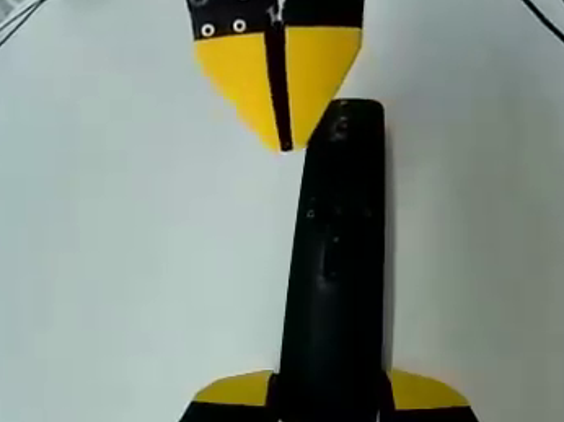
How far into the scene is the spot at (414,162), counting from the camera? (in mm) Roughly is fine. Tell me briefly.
The depth is 163mm.
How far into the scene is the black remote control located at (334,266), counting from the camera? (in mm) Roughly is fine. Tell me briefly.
The depth is 134mm.
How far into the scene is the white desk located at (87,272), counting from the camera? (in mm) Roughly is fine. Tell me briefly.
The depth is 171mm.
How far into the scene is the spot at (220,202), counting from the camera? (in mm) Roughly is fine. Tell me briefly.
The depth is 174mm.
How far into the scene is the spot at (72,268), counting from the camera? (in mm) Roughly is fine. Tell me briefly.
The depth is 175mm.
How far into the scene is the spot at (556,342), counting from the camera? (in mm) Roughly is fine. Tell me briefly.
The depth is 108mm.
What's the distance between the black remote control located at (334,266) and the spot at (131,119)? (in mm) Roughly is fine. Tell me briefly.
175mm or so.
